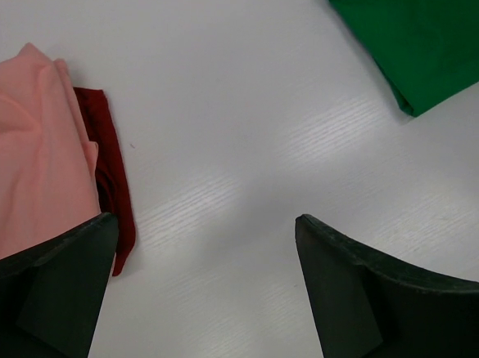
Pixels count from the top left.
With respect to the image's vertical axis, is the dark red cloth @ (110,175) displaced down or up from the green cloth @ (417,28)?
Answer:
down
In this wrist-camera shot, is the green cloth @ (417,28) to the right or the left of the dark red cloth @ (110,175)?
Answer:
right
